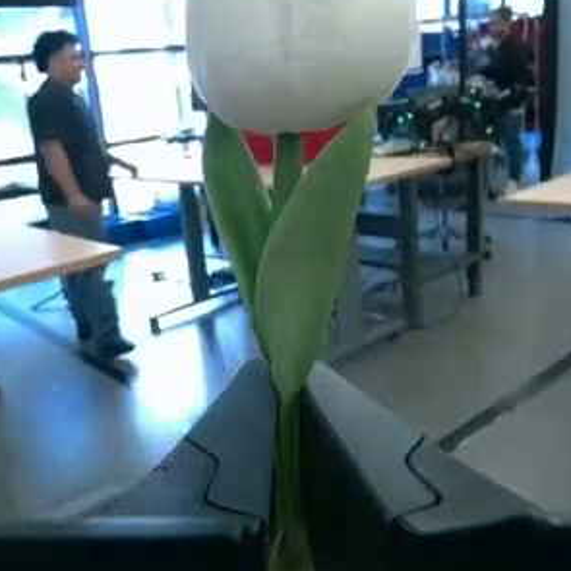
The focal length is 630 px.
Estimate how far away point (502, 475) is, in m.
1.94
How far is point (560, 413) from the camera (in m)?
2.23
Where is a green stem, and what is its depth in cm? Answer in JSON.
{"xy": [287, 165], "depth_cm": 10.3}
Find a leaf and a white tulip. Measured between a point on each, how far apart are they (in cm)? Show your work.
Leaf: pixel (240, 204), depth ≈ 10.5 cm
White tulip: pixel (300, 6), depth ≈ 8.7 cm
Difference across the image ≈ 2.7 cm
Depth difference = 10.5 - 8.7 = 1.8 cm
Straight-line distance = √(difference across the image² + depth difference²) = √(2.7² + 1.8²) = 3.2 cm
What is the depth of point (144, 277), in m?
4.40
